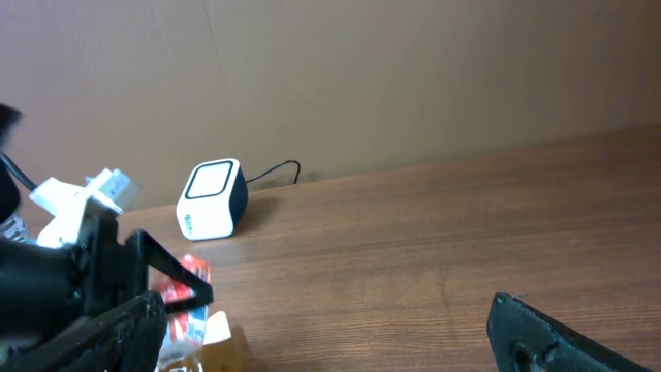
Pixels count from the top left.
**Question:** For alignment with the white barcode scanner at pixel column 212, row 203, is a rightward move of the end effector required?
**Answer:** No

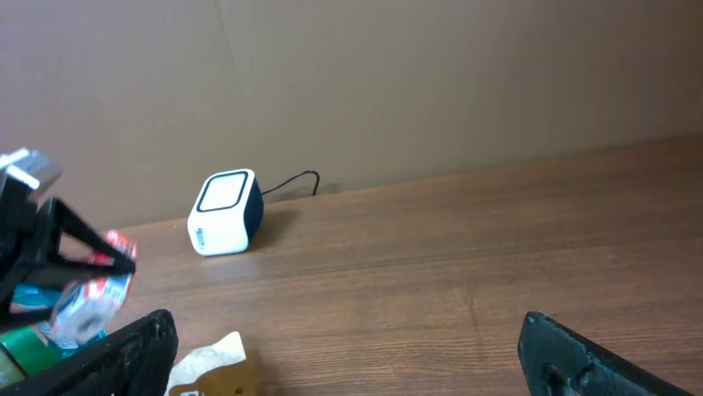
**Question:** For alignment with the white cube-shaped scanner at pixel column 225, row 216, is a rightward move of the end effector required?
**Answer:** No

